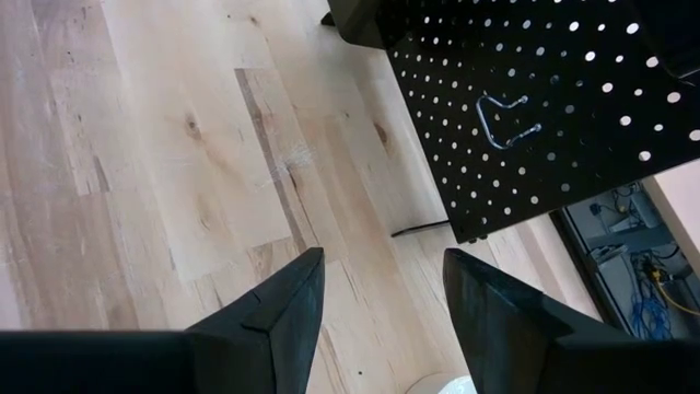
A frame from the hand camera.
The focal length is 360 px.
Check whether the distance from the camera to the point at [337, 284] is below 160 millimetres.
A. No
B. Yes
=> A.
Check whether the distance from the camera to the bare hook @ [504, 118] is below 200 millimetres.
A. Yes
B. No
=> B.
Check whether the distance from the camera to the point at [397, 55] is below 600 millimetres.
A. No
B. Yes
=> B.
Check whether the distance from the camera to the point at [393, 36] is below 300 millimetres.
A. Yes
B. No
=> B.
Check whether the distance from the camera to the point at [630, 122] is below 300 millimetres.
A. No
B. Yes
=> B.
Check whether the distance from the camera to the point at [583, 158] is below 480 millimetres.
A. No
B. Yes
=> B.
